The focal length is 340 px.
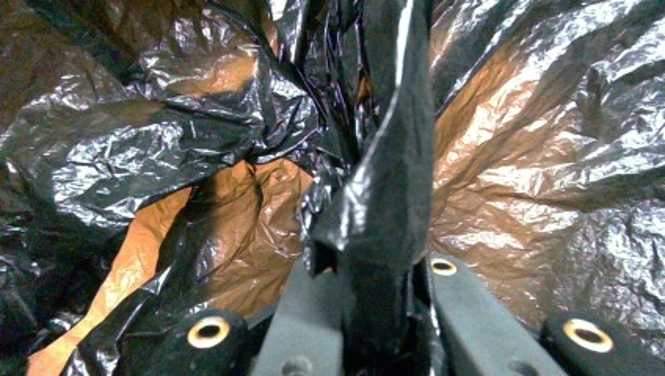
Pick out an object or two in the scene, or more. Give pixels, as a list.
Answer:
- black bag [385,204]

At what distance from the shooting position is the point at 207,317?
0.061m

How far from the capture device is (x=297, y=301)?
6.5cm
